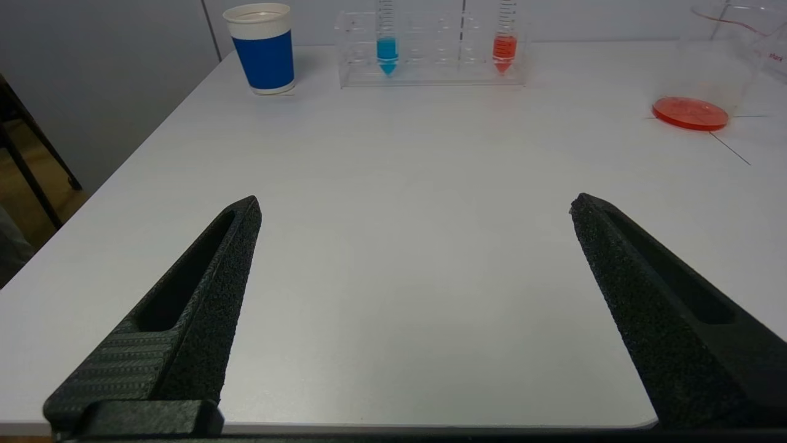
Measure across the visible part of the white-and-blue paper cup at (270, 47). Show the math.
Physical size ≈ 6.4 cm
Opposite edges: (236, 50), (292, 46)
Size in the image = √((292 - 236)² + (50 - 46)²) = 56 px
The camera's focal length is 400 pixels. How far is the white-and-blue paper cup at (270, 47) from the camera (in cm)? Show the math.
Distance = focal length × physical size / size in the image = 400 × 6.4 / 56 = 45.7 cm
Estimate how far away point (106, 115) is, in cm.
80.3
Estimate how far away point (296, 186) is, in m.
0.356
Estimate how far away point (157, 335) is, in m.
0.071
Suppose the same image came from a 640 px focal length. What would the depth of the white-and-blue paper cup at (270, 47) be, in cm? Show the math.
Distance = focal length × physical size / size in the image = 640 × 6.4 / 56 = 73.1 cm
